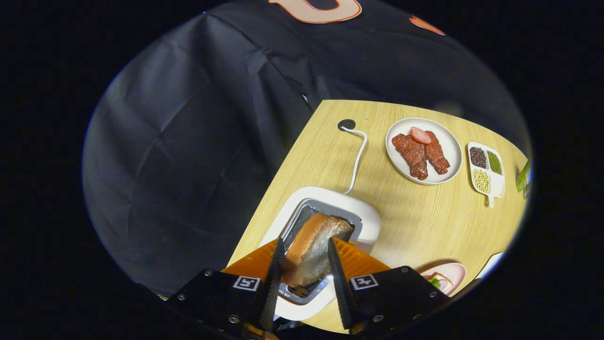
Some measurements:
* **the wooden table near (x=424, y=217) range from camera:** 24 cm
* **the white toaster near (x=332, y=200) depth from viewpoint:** 18 cm
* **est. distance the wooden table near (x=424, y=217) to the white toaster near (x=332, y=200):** 23 cm
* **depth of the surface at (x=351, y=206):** 16 cm
